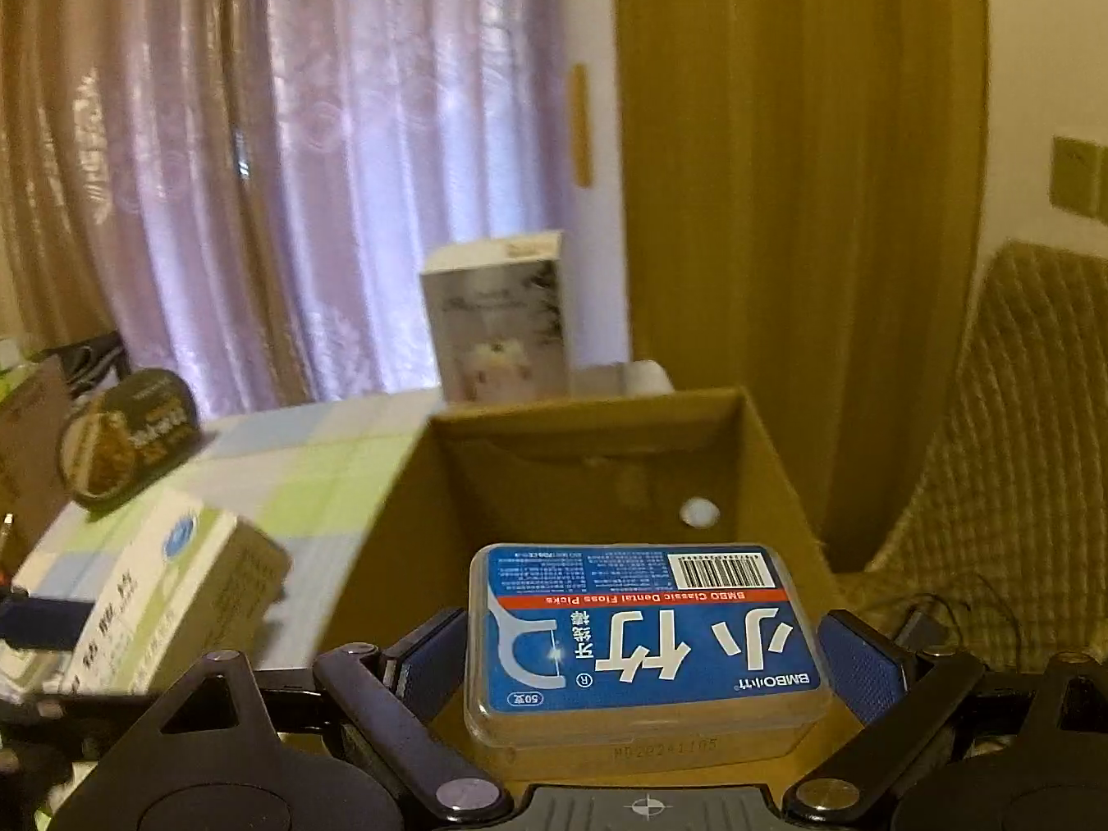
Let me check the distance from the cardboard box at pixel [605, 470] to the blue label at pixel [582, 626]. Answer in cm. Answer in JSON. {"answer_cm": 30}
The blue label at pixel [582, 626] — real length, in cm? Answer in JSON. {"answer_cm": 6}
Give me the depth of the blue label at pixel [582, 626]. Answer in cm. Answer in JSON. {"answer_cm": 11}
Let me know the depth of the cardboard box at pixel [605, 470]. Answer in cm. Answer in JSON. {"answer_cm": 41}
